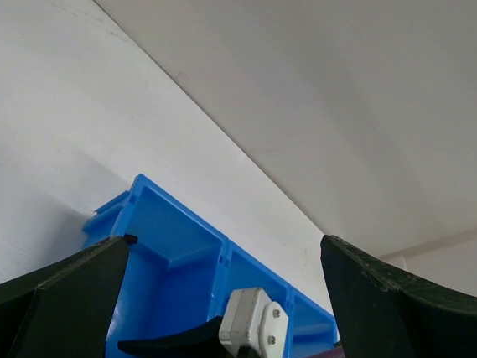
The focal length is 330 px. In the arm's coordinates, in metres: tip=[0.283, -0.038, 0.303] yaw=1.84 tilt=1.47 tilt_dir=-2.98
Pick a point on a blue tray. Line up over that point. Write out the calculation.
Blue tray: pixel (184, 270)
Spot straight below the gripper: (7, 327)
Error right in the picture: about 0.180 m
Error up in the picture: about 0.093 m
Picture right, in the arm's axes = (cos(yaw), sin(yaw)) = (cos(1.84), sin(1.84)) = (-0.266, 0.964)
Picture up, in the arm's axes = (-sin(yaw), cos(yaw)) = (-0.964, -0.266)
Move = error right * picture right + error up * picture up = 0.180 * (-0.266, 0.964) + 0.093 * (-0.964, -0.266) = (-0.138, 0.149) m
New position = tip + move = (0.283, -0.038) + (-0.138, 0.149) = (0.145, 0.111) m
Distance to move = sqrt((-0.138)^2 + 0.149^2) = 0.203 m
Lined up before moving (within 0.02 m)? 0.203 >= 0.02, so no
